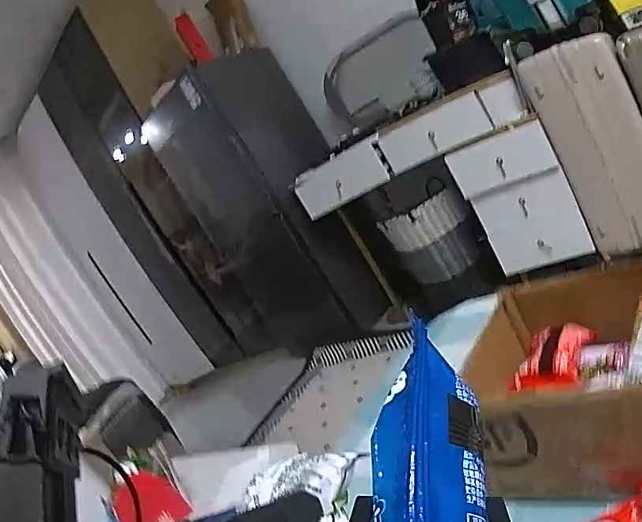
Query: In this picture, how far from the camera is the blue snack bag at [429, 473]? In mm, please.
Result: 101 millimetres.
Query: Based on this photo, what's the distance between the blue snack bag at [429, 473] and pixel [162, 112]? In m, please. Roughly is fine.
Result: 2.59 metres.
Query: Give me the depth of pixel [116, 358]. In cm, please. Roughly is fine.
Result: 370 centimetres.
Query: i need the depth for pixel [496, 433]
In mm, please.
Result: 306 millimetres.
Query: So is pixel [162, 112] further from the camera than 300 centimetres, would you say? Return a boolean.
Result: False
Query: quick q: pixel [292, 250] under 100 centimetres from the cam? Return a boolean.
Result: False
